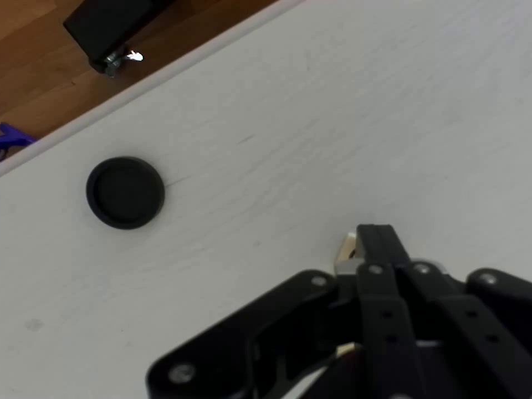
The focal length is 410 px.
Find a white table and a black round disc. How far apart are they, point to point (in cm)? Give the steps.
White table: at (257, 167), depth ~ 17.3 cm
Black round disc: at (124, 193), depth ~ 17.3 cm
Offset in the image plane ~ 5.7 cm
Depth offset = 17.3 - 17.3 = 0.0 cm
Straight-line distance = sqrt(offset in the image plane**2 + depth offset**2) = sqrt(5.7**2 + 0.0**2) = 5.7 cm
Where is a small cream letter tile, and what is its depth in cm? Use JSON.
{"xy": [346, 250], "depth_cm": 18.2}
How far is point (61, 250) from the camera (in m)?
0.181
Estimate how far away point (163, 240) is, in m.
0.181
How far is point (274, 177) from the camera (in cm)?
17.5
